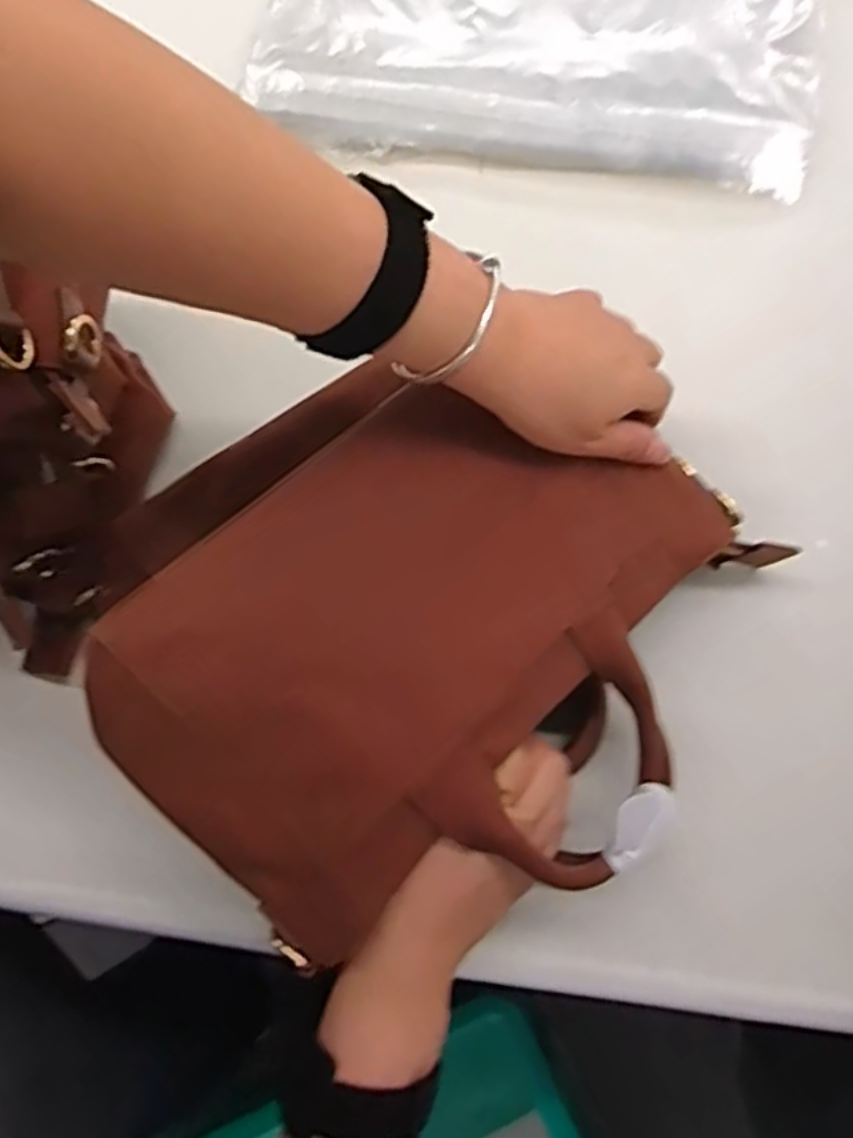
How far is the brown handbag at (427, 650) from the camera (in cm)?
39.0
